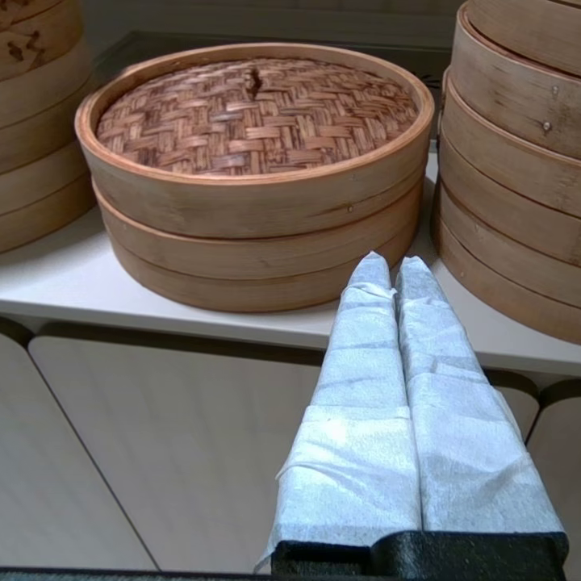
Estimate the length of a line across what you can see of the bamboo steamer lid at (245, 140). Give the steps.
True span ~ 23.7 cm
Edges: (81, 140), (428, 140)
Span in pixels = 428 - 81 = 347 px
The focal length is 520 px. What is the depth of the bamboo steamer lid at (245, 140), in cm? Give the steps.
Distance = focal length * true span / span in pixels = 520 * 23.7 / 347 = 35.5 cm
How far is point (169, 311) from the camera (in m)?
0.39
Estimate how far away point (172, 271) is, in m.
0.37
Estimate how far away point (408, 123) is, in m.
0.39
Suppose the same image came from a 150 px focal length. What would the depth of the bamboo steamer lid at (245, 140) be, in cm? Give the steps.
Distance = focal length * true span / span in pixels = 150 * 23.7 / 347 = 10.2 cm
